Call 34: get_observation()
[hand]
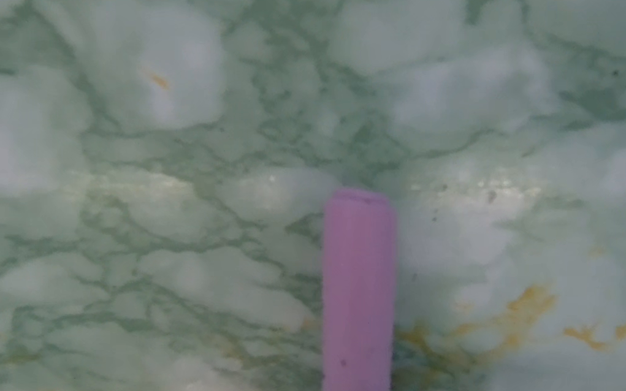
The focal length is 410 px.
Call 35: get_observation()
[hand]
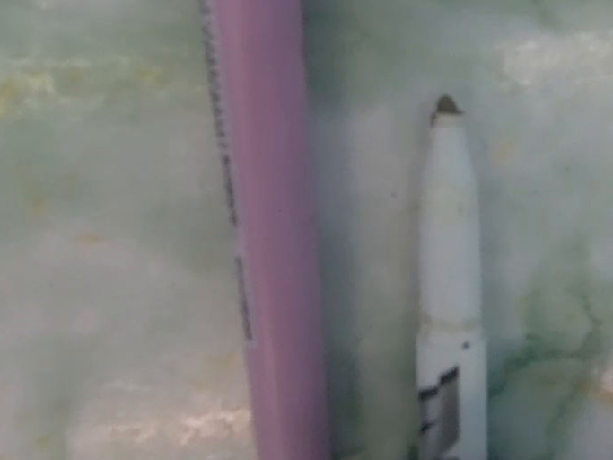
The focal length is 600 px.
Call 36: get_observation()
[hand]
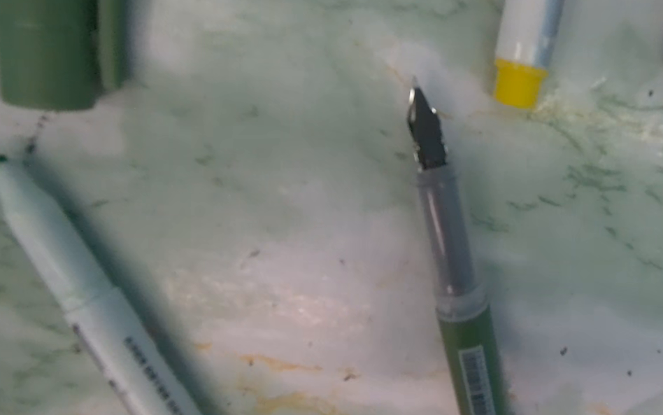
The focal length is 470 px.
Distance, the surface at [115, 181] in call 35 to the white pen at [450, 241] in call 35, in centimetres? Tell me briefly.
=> Approximately 4.7 cm.
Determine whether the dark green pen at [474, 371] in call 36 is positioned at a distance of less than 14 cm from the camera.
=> yes
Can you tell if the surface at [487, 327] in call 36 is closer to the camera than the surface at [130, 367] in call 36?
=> yes
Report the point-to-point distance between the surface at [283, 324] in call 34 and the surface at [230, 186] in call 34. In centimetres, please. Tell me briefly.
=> It comes to 3.0 cm.
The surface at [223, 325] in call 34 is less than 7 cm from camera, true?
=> no
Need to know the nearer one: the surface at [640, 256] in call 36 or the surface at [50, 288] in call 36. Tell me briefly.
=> The surface at [640, 256] in call 36 is closer to the camera.
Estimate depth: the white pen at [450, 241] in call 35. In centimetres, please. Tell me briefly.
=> Approximately 7.7 cm.
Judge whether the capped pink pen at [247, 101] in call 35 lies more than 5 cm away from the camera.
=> yes
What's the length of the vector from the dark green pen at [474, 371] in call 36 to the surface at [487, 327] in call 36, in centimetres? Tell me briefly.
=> They're about 0.9 cm apart.
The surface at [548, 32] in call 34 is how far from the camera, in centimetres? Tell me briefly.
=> Somewhere near 7.5 cm.
